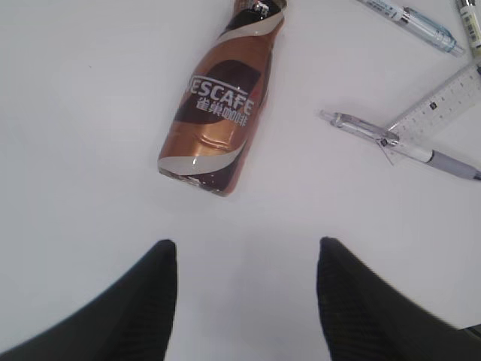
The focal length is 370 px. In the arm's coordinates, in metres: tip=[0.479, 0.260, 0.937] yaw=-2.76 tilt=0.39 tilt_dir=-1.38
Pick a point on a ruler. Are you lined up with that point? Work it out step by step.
Ruler: pixel (458, 94)
Where the gripper would land: (227, 210)
Error right in the picture ≈ 0.185 m
Error up in the picture ≈ 0.095 m
Picture right, in the arm's axes = (cos(yaw), sin(yaw)) = (cos(-2.76), sin(-2.76)) = (-0.928, -0.372)
Picture up, in the arm's axes = (-sin(yaw), cos(yaw)) = (0.372, -0.928)
Move = error right × picture right + error up × picture up = 0.185 × (-0.928, -0.372) + 0.095 × (0.372, -0.928) = (-0.136, -0.157) m
Target = tip + move = (0.479, 0.260) + (-0.136, -0.157) = (0.343, 0.103) m
Distance to move = √((-0.136)² + (-0.157)²) = 0.208 m
Lined up (within 0.02 m)? 0.208 ≥ 0.02, so no
